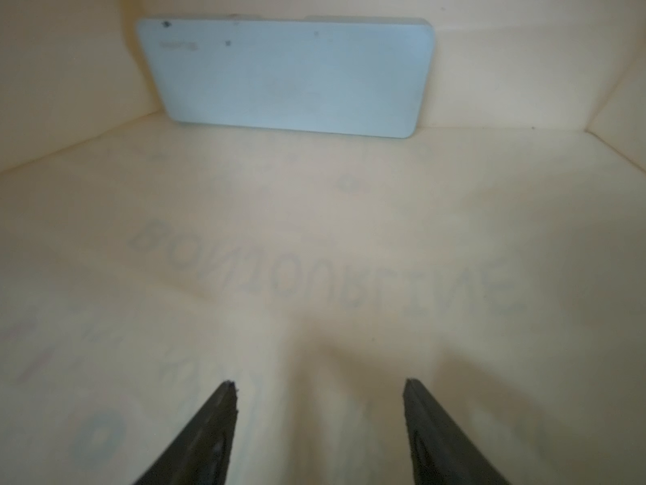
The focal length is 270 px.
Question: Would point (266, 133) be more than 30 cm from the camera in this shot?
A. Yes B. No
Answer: B.

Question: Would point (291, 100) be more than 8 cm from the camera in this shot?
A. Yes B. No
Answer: A.

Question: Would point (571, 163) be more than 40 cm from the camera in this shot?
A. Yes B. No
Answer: B.

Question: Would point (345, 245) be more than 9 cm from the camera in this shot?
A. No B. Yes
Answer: B.

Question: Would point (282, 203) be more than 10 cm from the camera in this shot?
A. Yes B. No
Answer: A.

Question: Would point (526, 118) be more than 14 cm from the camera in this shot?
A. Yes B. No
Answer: A.

